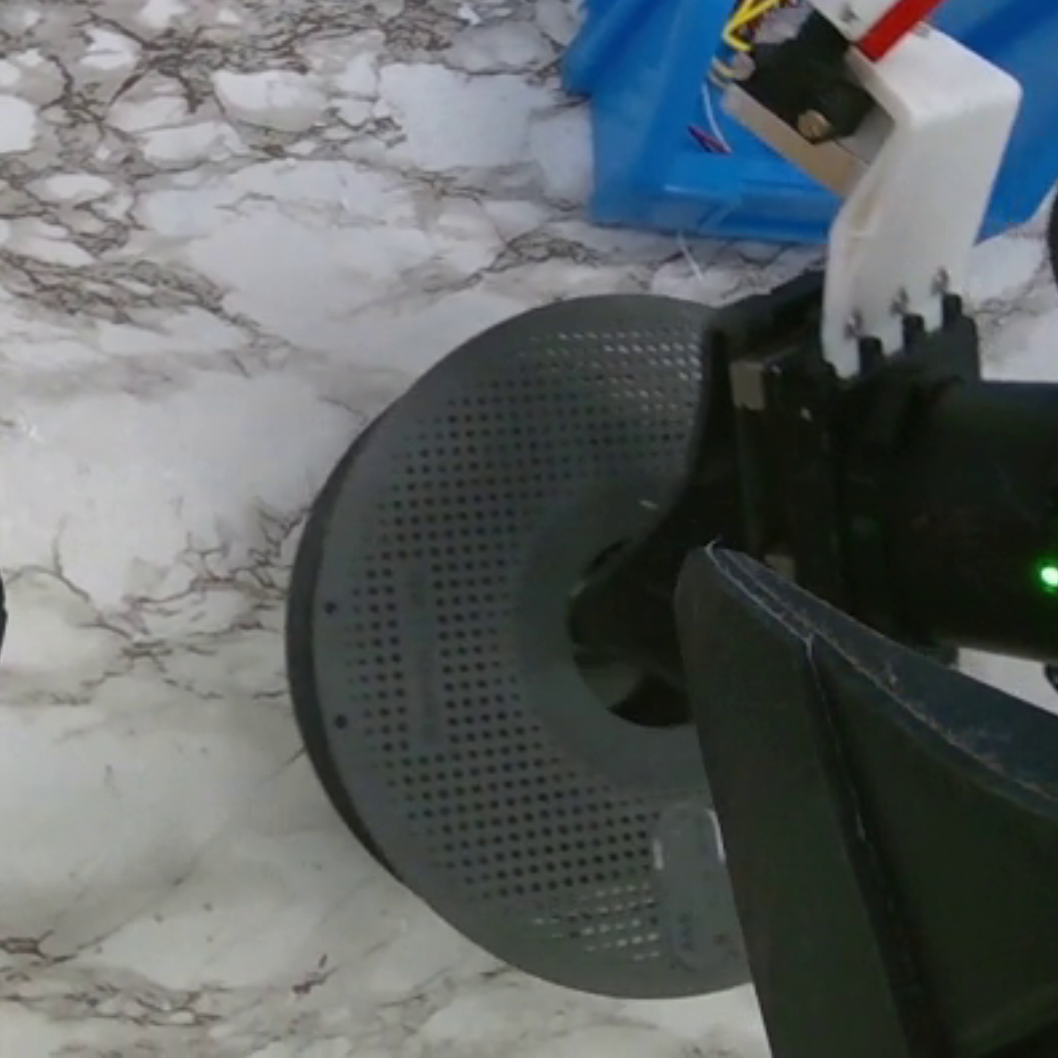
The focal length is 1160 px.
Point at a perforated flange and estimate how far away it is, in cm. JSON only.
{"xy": [520, 796], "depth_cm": 31.3}
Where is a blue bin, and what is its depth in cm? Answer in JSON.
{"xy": [1048, 12], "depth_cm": 38.0}
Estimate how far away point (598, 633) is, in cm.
31.7
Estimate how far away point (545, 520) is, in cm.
33.1
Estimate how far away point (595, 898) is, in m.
0.311
